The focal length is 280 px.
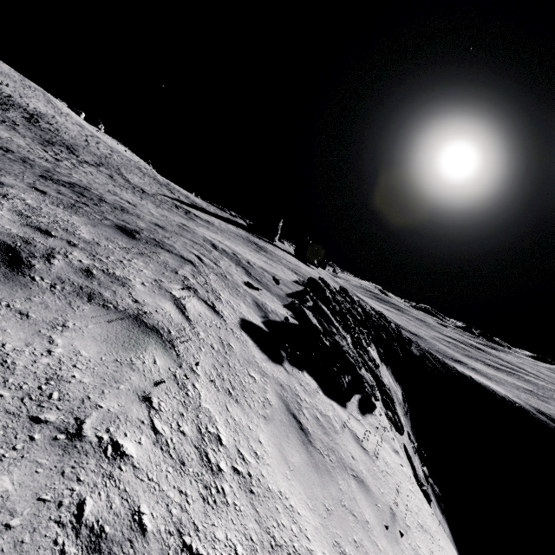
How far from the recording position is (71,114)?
59.0 m

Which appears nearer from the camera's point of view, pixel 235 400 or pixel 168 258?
pixel 235 400

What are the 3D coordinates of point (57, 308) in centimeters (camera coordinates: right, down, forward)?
(-204, 29, 258)

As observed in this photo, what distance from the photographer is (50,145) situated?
26141 mm

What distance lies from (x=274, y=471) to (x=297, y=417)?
1.45 meters

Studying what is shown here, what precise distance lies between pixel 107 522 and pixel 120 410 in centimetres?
65

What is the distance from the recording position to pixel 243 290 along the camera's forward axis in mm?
8453

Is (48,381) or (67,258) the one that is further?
(67,258)

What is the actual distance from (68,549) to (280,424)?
9.98 ft

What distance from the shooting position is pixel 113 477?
4.97 ft

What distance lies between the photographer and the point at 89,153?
3422 cm

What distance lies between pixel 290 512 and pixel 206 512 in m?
1.23

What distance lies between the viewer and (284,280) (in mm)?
14938

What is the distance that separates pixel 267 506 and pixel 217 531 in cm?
79

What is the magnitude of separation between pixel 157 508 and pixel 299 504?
6.40 feet

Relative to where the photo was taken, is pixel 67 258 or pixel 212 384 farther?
pixel 67 258

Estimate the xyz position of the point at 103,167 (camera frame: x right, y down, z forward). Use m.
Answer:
(-19.82, -12.51, 31.64)

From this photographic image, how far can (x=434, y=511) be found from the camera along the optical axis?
1582 centimetres

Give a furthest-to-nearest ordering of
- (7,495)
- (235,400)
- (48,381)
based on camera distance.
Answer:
1. (235,400)
2. (48,381)
3. (7,495)

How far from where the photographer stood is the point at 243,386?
154 inches

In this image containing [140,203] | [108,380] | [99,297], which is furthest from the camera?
[140,203]

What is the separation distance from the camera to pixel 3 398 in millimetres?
1571

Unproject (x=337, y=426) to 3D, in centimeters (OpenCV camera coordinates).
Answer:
(115, 283, 527)
